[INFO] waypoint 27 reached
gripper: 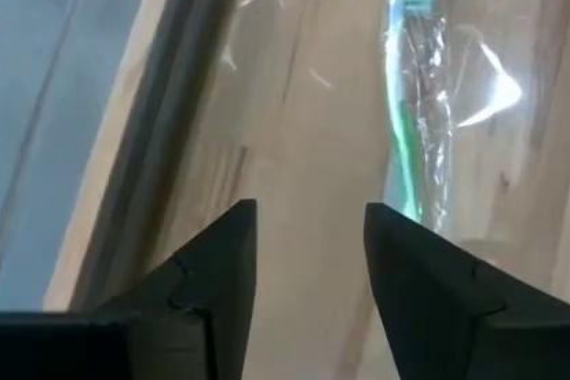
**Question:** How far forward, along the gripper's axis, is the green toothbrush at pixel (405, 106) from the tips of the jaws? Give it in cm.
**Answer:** 8.3 centimeters.

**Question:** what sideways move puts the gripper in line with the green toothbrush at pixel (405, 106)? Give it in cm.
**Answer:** 4.3 centimeters to the right.

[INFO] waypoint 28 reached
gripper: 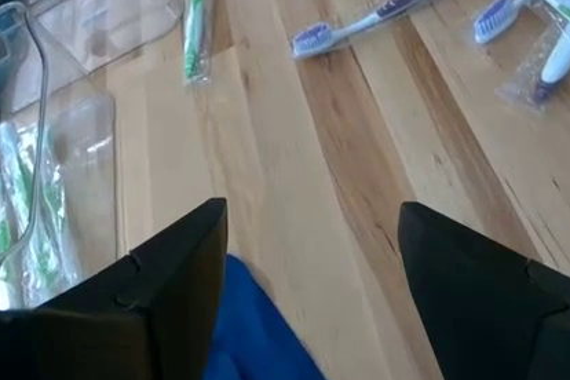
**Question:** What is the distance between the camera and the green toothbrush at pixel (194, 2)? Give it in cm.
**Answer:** 40.2 centimeters.

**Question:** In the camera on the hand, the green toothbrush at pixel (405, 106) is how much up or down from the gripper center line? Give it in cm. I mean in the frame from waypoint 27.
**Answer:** 1.0 centimeters up.

